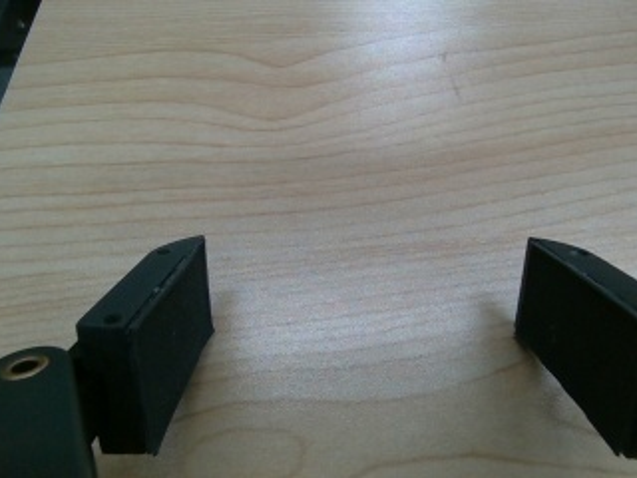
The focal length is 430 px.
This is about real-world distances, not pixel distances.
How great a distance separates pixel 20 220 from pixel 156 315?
0.080 meters

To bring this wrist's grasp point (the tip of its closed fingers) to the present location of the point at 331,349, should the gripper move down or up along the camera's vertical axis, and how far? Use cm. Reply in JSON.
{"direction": "down", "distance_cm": 1.8}

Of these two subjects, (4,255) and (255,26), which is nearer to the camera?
(4,255)

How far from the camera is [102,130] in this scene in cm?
13.7

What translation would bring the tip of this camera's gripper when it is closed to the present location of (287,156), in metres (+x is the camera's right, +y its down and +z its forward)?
(-0.021, -0.032, 0.017)

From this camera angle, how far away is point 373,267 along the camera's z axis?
0.367 ft

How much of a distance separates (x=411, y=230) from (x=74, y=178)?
99mm

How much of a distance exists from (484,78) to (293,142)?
70 mm

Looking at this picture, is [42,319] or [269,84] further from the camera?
[269,84]

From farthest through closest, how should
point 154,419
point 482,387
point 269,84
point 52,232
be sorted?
point 269,84 → point 52,232 → point 482,387 → point 154,419

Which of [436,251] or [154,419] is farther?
[436,251]

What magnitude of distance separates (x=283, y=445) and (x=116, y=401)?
4.1 centimetres

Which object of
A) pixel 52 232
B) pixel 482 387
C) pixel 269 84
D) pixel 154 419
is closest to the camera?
pixel 154 419

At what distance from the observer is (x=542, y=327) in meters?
0.082

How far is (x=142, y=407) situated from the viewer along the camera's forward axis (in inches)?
2.52

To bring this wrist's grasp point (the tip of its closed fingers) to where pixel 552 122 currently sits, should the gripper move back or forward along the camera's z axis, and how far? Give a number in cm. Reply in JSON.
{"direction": "forward", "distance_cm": 2.2}

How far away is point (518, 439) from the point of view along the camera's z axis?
0.300ft

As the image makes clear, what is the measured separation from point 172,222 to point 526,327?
0.304ft

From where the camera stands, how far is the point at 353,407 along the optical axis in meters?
0.095

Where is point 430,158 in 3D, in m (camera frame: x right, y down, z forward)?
(0.034, -0.024, 0.129)

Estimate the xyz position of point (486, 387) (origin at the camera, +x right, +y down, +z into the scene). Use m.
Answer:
(0.038, 0.034, 0.097)

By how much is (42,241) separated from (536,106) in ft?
0.504

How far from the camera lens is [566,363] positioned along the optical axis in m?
0.076

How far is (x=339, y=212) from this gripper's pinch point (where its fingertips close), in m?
0.018

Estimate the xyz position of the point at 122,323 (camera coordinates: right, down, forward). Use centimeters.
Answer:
(-2.8, 1.2, 6.2)

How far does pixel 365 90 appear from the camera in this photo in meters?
0.143

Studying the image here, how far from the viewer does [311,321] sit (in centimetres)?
10.5
